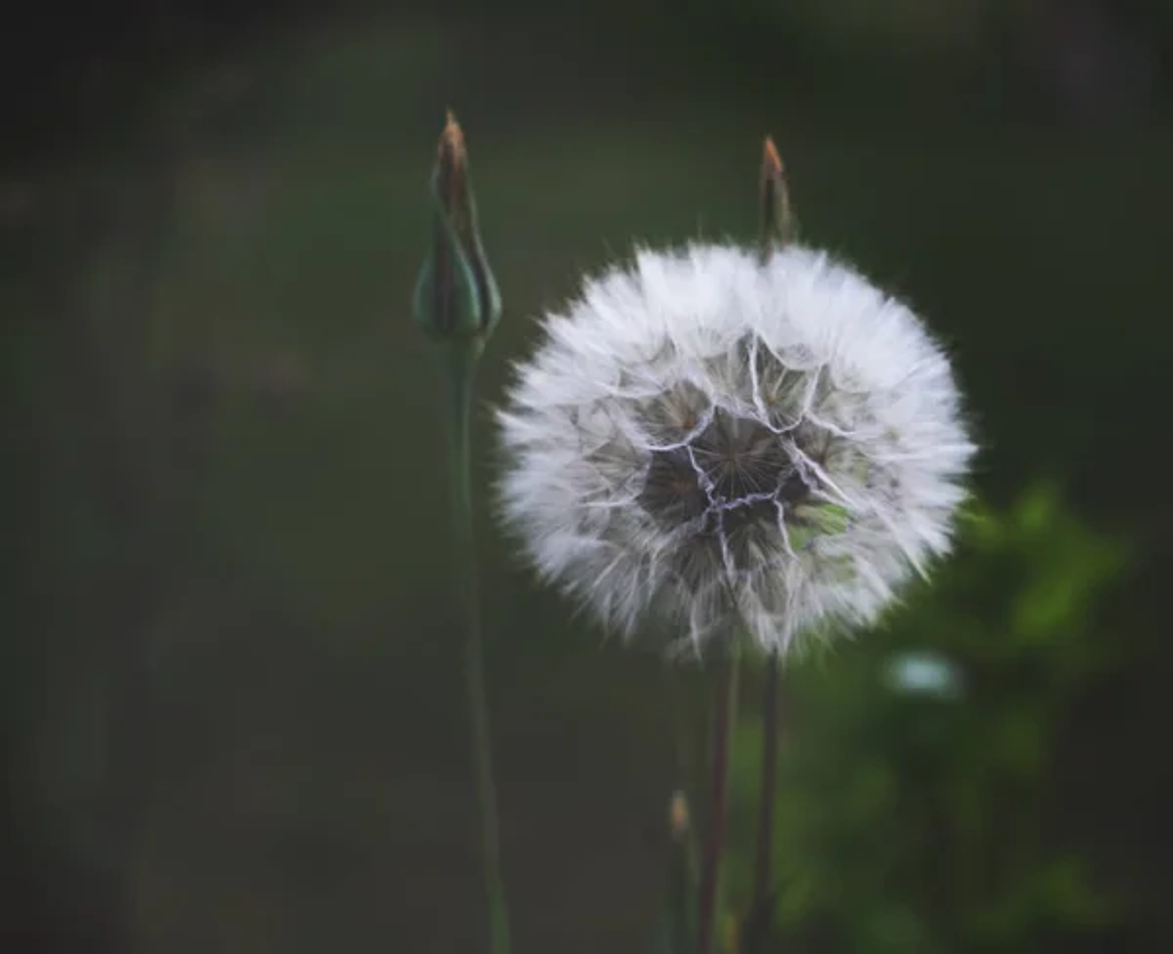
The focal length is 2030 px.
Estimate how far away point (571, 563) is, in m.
0.313
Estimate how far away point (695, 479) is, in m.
0.302
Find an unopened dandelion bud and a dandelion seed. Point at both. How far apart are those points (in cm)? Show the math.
Unopened dandelion bud: at (456, 253), depth ≈ 30.0 cm
Dandelion seed: at (734, 448), depth ≈ 30.3 cm
Gap across the image ≈ 5.0 cm
Depth gap = 30.3 - 30.0 = 0.3 cm
Total distance = √(gap across the image² + depth gap²) = √(5.0² + 0.3²) = 5.0 cm
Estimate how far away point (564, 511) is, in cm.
31.4
